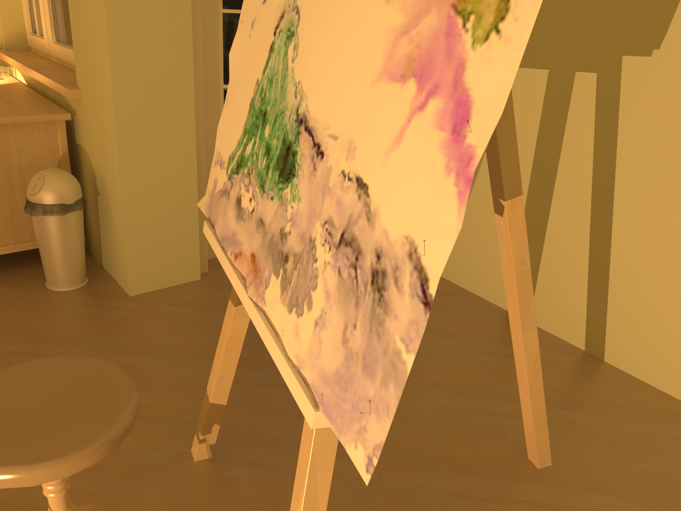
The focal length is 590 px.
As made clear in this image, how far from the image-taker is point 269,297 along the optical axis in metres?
1.10

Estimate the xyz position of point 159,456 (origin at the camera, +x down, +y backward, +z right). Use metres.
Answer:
(0.60, -1.76, -0.54)

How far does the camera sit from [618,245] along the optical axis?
2.26m

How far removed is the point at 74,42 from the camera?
2.52 metres

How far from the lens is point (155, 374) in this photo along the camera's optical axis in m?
2.13

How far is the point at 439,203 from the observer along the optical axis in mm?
665

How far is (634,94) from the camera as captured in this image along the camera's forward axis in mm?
2100

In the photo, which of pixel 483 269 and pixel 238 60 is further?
pixel 483 269

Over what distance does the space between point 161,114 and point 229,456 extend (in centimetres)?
141

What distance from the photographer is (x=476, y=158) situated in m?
0.61

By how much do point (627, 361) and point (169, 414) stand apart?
1742 millimetres

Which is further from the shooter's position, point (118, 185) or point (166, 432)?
point (118, 185)

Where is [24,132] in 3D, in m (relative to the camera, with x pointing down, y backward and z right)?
(-0.55, -2.63, -1.41)

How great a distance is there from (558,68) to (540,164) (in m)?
0.38

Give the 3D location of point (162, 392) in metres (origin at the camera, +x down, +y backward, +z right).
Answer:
(0.47, -2.04, -0.61)

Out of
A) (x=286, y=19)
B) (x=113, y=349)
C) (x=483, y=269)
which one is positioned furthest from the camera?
(x=483, y=269)

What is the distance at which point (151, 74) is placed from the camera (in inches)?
92.4

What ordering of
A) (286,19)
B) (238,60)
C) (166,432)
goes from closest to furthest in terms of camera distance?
(286,19) < (238,60) < (166,432)

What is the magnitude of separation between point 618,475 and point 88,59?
248 cm

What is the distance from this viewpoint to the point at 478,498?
169 cm

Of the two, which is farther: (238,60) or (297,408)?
(297,408)

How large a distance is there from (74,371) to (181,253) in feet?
5.01

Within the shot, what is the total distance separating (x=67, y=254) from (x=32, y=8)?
187 cm
